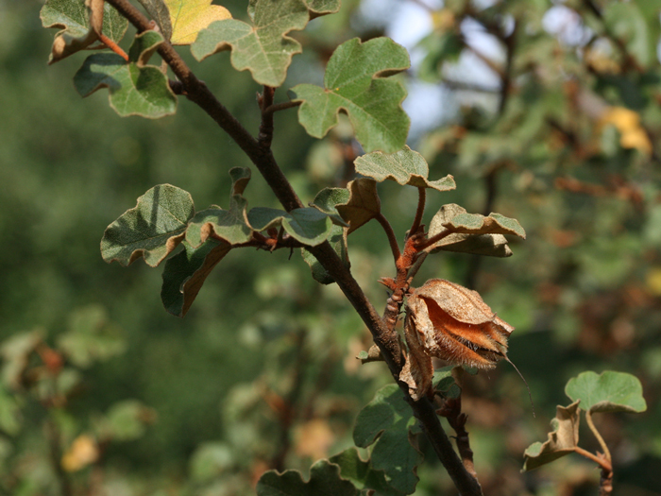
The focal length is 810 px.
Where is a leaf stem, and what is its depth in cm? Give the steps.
Pixel: (598, 436)
Endpoints: (585, 410), (611, 462)
Size in pixels = √((611 - 585)² + (462 - 410)²) = 58 px
True size ≈ 1.9 cm
Distance from the camera = focal length · true size / size in pixels = 810 · 1.9 / 58 = 26.5 cm
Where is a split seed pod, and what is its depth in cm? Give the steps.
Pixel: (449, 333)
Endpoints: (399, 375), (490, 309)
Size in pixels = √((490 - 399)² + (375 - 309)²) = 112 px
True size ≈ 3.2 cm
Distance from the camera = focal length · true size / size in pixels = 810 · 3.2 / 112 = 23.1 cm
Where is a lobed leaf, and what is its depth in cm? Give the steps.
Pixel: (360, 94)
Endpoints: (310, 134), (408, 56)
Size in pixels = √((408 - 310)² + (134 - 56)²) = 125 px
True size ≈ 3.2 cm
Distance from the camera = focal length · true size / size in pixels = 810 · 3.2 / 125 = 20.7 cm
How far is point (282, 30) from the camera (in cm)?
20.7
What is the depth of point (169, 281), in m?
0.236
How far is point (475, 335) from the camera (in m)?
0.232
